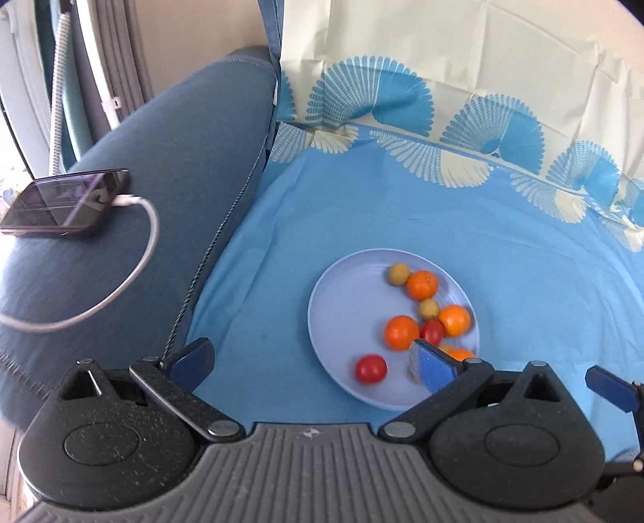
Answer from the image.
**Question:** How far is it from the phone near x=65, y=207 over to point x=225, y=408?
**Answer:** 0.233 meters

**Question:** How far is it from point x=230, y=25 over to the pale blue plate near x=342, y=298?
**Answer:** 0.741 meters

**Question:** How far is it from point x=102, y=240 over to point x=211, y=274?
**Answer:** 0.154 meters

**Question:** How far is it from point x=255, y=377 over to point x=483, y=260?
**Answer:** 0.345 meters

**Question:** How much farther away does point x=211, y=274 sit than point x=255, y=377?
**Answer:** 0.055 meters

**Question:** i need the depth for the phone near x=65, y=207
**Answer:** 0.181 meters

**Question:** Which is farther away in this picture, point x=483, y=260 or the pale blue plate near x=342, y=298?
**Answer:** point x=483, y=260

